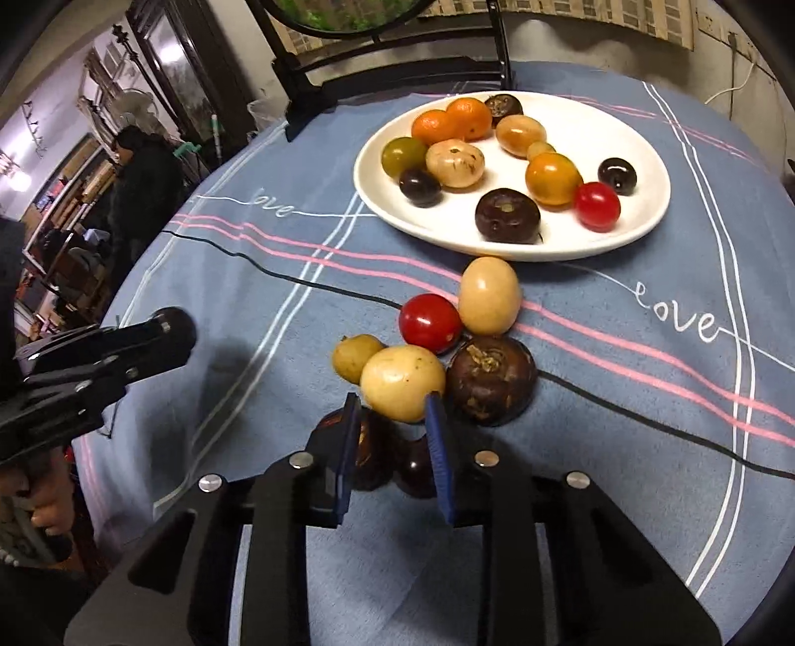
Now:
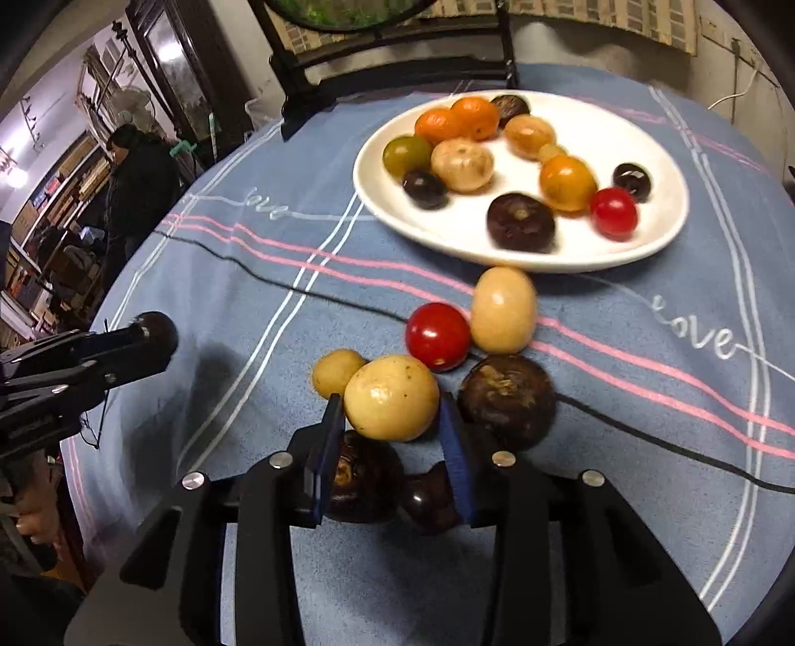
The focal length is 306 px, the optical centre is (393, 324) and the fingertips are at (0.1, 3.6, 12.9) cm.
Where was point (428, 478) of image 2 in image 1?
[421, 444]
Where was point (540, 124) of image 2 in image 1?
[528, 124]
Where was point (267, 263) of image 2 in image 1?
[275, 258]
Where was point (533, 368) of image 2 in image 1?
[514, 347]
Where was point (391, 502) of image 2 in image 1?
[387, 466]
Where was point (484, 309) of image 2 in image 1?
[470, 295]
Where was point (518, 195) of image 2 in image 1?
[506, 190]
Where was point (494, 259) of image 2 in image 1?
[481, 250]
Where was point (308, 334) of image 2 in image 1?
[314, 321]
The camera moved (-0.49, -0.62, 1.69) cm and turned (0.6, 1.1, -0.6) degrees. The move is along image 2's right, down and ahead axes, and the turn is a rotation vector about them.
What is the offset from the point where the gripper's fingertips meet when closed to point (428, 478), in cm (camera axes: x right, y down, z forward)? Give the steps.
Match in image 1: (421, 444)
Lens distortion: too large to triangulate
Estimated depth ≈ 10.5 cm
Right of the camera ≈ 1.3 cm
Down from the camera ≈ 5.9 cm
From the fingertips = (right, down, depth) - fingertips = (1.3, 5.9, 10.5) - (0.1, 3.6, 12.9) = (1.2, 2.3, -2.4) cm
Between the fingers? maybe
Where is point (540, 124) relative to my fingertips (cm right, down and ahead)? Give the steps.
Match in image 1: (528, 124)
Lens distortion: too large to triangulate
Estimated depth ≈ 18.3 cm
Right of the camera ≈ 11.6 cm
Down from the camera ≈ -15.8 cm
From the fingertips = (right, down, depth) - fingertips = (11.6, -15.8, 18.3) - (0.1, 3.6, 12.9) = (11.5, -19.4, 5.4) cm
Between the fingers? no
